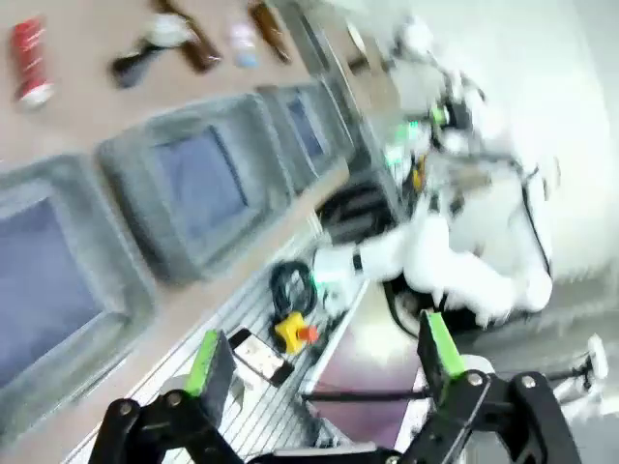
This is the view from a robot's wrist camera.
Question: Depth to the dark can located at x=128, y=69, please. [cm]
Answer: It's about 42.5 centimetres away.

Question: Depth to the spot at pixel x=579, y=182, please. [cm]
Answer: It's about 274.0 centimetres away.

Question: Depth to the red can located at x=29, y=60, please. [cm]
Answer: It's about 28.8 centimetres away.

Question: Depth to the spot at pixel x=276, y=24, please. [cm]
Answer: It's about 85.2 centimetres away.

